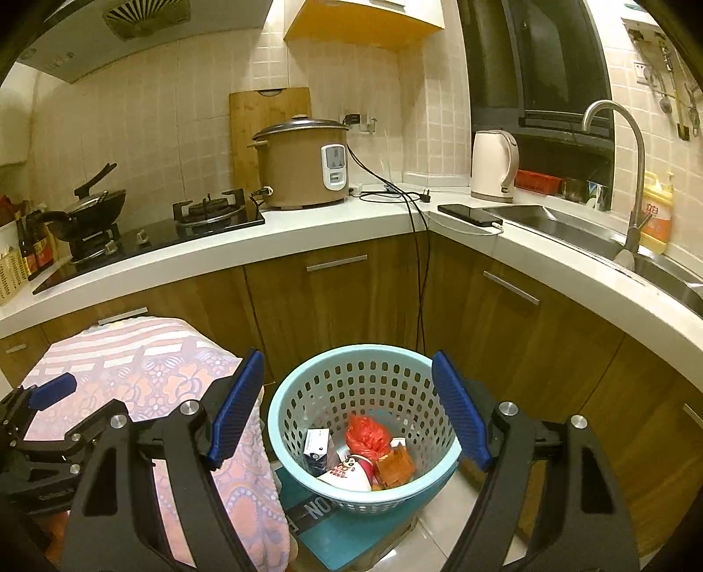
range the white paper cup at pixel <349, 473> to the white counter at pixel <308, 246> (centimetres) = 43
the orange-brown wrapper at pixel <396, 467> range from camera (centimetres) = 41
closer: the white counter at pixel <308, 246> or the red plastic bag at pixel <367, 436> = red plastic bag
farther from camera (the spot at pixel <548, 242> vs the cloth at pixel <145, 374>) = spot at pixel <548, 242>
the red plastic bag at pixel <367, 436> to the small white carton at pixel <317, 447> straight line (centimetres) = 11
the white paper cup at pixel <349, 473> z-depth (centimetres) = 37
